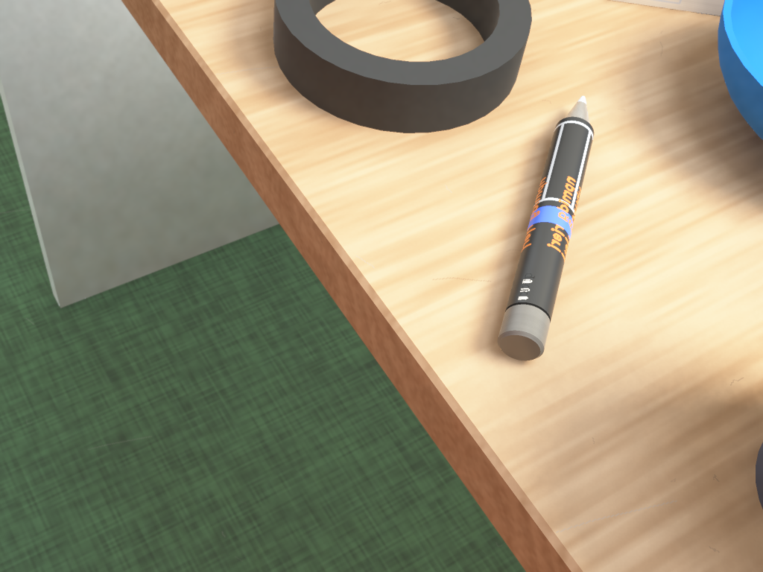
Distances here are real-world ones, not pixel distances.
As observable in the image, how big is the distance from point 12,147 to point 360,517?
2.034 feet

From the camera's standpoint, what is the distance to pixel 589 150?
1.188ft

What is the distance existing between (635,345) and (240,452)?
0.686 m

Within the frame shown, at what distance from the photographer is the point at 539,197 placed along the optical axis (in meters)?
0.343

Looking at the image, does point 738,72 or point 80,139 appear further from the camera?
point 80,139

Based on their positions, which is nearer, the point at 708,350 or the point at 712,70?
the point at 708,350

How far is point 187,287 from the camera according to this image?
1069mm

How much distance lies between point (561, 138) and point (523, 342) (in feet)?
0.307

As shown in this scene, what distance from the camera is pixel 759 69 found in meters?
0.408

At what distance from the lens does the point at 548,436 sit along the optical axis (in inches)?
11.71

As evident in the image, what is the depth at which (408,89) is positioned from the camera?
1.163 ft

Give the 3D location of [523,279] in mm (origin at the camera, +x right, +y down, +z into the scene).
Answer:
(46, -2, 317)

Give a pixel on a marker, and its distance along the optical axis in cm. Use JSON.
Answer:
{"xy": [547, 238], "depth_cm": 32.7}

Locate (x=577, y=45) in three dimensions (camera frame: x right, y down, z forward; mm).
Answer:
(84, -103, 416)

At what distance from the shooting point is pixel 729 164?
1.249ft

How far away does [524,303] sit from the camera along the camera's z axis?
1.018 ft

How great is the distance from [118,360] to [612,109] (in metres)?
0.725

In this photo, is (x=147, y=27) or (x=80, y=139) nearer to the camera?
(x=147, y=27)
